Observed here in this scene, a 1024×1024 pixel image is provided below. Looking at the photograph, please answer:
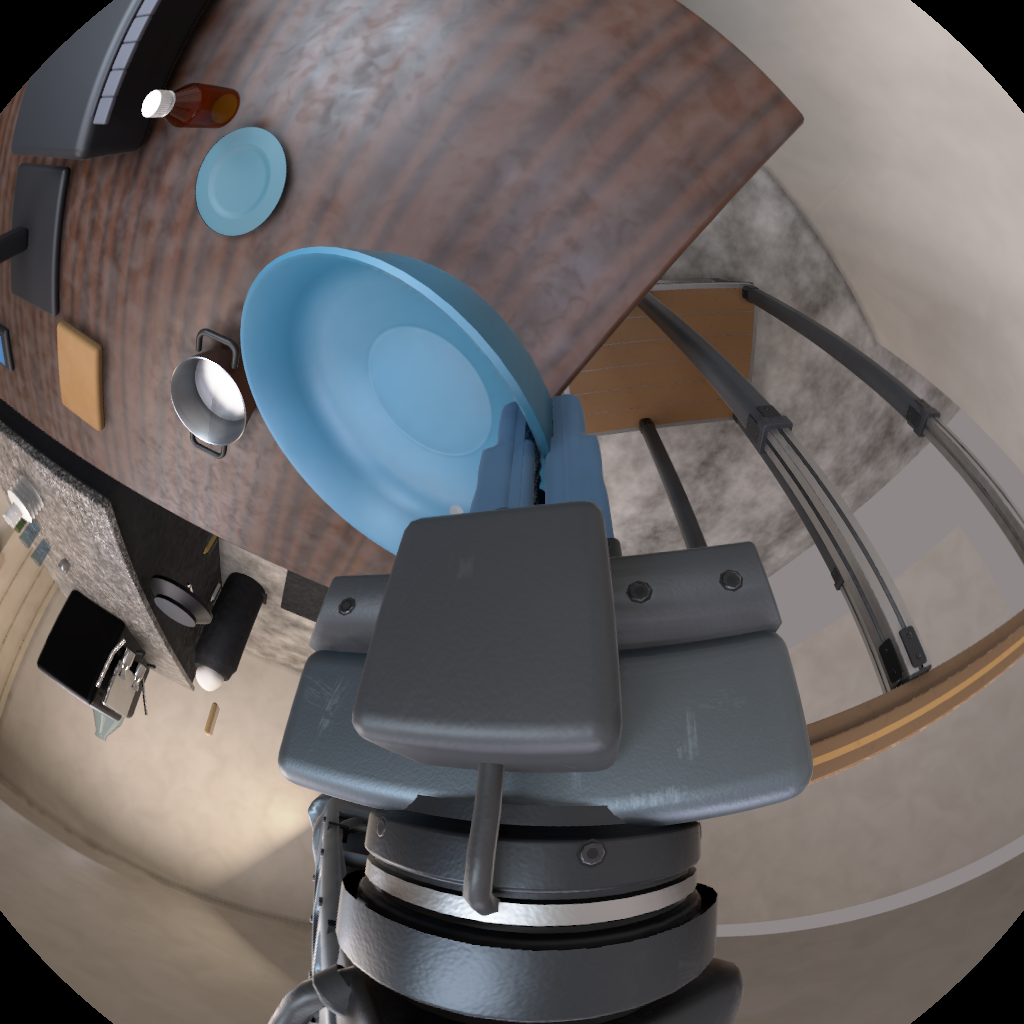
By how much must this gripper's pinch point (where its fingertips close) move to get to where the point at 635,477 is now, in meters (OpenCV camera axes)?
(0.581, -0.132, 1.661)

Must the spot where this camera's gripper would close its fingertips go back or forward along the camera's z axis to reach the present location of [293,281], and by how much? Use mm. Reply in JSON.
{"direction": "back", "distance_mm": 24}

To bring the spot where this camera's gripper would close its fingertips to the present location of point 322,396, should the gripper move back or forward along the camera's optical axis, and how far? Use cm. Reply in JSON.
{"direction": "forward", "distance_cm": 6.3}

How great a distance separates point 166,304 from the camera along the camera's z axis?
14.47 inches

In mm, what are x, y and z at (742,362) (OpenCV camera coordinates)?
(867, -562, 1221)

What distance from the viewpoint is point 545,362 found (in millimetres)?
474

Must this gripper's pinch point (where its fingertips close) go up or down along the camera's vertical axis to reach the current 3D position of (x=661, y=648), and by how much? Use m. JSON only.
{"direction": "down", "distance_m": 0.057}

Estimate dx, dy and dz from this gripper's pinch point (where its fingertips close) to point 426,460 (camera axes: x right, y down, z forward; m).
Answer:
(-0.066, 0.002, 0.081)

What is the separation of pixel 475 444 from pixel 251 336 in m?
0.135

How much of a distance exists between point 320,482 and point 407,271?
0.589 feet

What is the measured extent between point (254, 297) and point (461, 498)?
160mm

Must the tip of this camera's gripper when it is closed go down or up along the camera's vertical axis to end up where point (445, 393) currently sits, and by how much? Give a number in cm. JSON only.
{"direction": "up", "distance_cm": 2.6}

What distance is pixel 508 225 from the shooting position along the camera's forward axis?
0.352 meters

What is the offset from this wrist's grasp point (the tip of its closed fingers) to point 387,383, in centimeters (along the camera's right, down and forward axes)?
(-8.3, -3.8, 5.0)

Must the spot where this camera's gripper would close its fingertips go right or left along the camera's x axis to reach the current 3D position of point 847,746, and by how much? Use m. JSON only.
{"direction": "right", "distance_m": 0.244}

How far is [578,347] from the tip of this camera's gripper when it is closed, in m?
0.356

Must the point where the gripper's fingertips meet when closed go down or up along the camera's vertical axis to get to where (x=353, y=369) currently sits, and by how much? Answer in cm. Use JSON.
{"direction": "up", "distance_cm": 4.8}

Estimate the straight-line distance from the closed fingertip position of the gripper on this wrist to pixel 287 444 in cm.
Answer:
16.9

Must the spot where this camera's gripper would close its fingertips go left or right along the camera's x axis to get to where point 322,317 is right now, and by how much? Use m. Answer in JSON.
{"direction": "left", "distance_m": 0.112}

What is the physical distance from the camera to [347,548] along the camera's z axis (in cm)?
74.4
